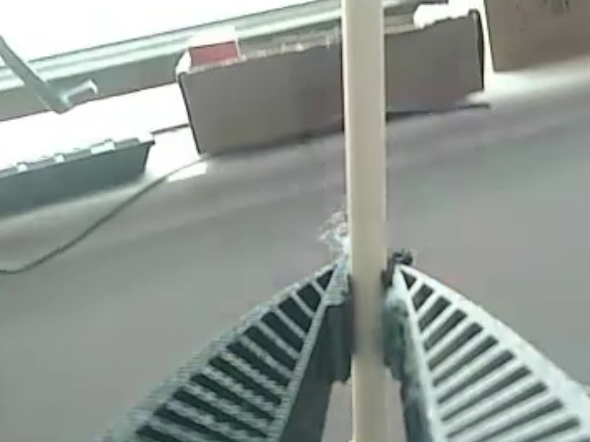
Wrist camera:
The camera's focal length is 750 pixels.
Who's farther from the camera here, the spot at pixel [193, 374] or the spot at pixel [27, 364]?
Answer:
spot at pixel [27, 364]
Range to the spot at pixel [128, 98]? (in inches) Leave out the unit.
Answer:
30.8
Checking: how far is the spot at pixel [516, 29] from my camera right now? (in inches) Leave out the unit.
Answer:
20.7
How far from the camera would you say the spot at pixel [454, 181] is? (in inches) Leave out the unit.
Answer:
19.9
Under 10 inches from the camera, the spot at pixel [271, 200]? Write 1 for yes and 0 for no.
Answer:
0
